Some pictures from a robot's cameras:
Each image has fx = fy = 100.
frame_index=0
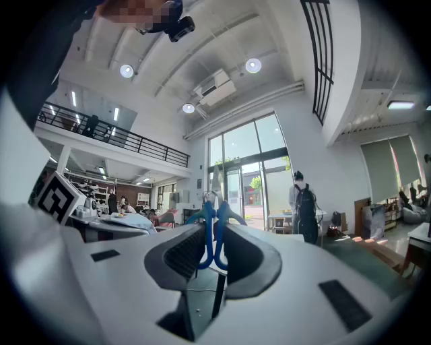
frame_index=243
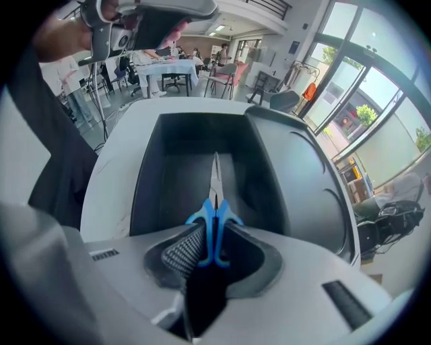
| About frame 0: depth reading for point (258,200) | 3.25 metres. |
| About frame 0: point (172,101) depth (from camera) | 4.03 metres. |
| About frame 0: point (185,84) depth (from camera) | 3.37 metres. |
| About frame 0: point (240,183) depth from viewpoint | 3.72 metres. |
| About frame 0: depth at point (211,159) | 4.66 metres. |
